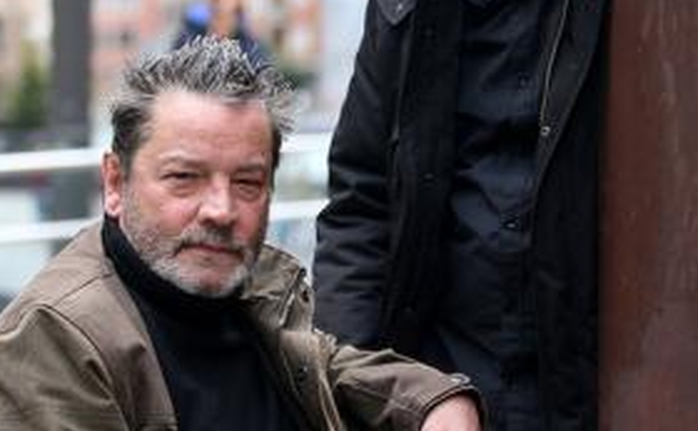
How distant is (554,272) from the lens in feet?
11.8

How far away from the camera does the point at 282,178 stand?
38.2ft

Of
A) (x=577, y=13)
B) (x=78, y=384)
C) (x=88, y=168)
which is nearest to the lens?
(x=78, y=384)

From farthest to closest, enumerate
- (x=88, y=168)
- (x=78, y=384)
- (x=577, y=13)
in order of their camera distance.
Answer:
(x=88, y=168) > (x=577, y=13) > (x=78, y=384)

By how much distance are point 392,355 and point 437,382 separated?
0.42 feet

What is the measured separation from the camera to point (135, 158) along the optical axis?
327cm

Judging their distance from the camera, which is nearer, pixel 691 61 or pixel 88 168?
pixel 691 61

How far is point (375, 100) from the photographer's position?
12.7ft

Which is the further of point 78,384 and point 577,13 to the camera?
point 577,13

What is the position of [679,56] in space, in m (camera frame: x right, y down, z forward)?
(0.48, -0.23, 3.38)

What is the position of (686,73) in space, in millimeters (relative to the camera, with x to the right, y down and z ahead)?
(490, -206, 3363)

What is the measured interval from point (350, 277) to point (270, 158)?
61cm

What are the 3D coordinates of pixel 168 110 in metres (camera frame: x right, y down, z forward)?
(-0.25, -0.15, 3.24)

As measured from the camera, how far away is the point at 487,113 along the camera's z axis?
12.3 feet

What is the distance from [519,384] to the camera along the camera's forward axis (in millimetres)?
3717

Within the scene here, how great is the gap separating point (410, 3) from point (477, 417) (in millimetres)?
722

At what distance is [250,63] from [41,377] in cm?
60

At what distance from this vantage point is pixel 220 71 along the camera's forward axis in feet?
10.7

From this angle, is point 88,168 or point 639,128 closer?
point 639,128

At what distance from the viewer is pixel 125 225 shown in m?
3.26

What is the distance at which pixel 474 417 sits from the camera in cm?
346

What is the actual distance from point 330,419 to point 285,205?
727cm

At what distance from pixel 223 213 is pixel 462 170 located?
2.24ft
